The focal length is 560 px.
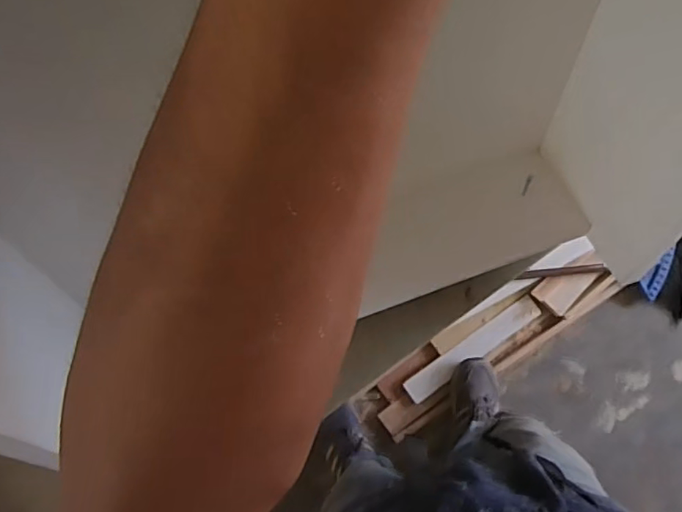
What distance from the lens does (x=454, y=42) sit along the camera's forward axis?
0.603 metres

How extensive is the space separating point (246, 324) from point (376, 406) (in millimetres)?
1226

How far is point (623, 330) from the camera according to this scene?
4.469 ft

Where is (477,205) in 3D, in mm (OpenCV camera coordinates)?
(156, -59, 654)

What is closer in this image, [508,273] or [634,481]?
[508,273]

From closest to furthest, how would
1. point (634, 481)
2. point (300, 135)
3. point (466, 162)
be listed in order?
point (300, 135) < point (466, 162) < point (634, 481)

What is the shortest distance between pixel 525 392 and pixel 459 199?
0.843m

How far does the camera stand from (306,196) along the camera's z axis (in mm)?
117

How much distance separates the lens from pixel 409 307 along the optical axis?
22.61 inches

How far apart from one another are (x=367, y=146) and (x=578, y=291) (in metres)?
1.326

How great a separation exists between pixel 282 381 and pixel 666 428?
1461mm

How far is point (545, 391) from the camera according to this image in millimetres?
1335

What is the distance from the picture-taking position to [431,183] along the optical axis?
652 millimetres

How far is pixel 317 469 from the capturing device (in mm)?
1234

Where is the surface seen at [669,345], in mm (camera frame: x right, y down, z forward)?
(779, 212, 1363)

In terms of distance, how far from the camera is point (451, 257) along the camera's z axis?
665 mm

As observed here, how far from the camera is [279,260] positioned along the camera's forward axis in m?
0.123

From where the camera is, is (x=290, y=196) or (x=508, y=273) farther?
(x=508, y=273)

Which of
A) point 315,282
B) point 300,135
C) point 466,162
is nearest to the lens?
point 300,135

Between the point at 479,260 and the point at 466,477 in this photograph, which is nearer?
the point at 466,477

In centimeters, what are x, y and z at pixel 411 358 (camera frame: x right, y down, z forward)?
(16.4, 23.8, 130.4)

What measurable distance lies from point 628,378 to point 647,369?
0.049 metres

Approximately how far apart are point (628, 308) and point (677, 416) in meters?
0.269
